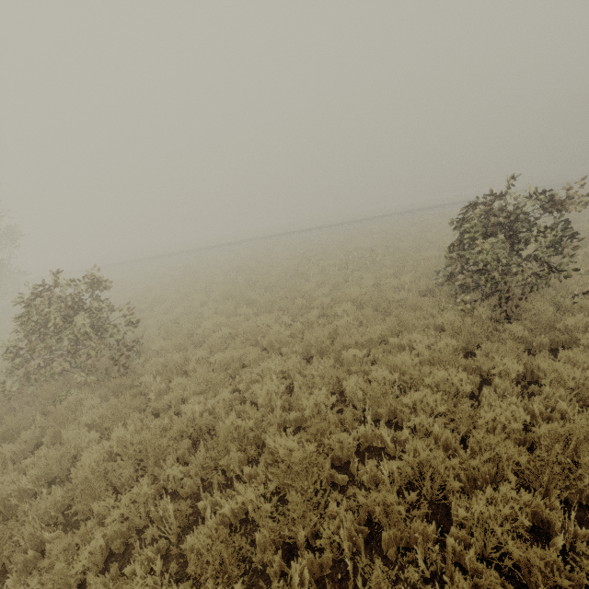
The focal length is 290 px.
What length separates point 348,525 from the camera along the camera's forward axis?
3236 mm

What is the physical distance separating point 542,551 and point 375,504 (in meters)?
1.47

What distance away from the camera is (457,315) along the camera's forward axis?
23.9ft

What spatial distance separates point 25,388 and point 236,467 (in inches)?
270

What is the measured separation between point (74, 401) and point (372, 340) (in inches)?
277

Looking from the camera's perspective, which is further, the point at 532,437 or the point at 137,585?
the point at 532,437

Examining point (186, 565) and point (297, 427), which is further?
point (297, 427)

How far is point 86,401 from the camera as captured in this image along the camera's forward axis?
6.52m

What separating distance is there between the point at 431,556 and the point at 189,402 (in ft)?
15.1

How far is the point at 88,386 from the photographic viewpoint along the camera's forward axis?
294 inches

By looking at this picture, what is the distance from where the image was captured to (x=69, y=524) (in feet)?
13.8

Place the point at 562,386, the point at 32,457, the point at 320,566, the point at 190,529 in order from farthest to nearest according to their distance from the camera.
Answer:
the point at 32,457, the point at 562,386, the point at 190,529, the point at 320,566

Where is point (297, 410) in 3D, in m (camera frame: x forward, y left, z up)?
(4.98, -0.05, -1.97)

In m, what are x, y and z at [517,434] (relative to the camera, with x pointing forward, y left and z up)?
(4.12, -3.13, -1.97)

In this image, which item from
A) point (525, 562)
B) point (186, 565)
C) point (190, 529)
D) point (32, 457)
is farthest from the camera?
point (32, 457)

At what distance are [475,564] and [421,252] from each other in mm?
12708

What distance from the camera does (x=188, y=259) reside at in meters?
29.4

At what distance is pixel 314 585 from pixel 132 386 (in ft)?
19.5

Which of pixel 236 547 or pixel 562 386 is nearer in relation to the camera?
pixel 236 547

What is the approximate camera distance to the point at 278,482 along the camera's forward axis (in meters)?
3.76

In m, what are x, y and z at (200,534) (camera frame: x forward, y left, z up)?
(3.38, 1.08, -2.75)

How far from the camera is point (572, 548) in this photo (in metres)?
2.98

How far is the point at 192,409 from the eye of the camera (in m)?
5.70
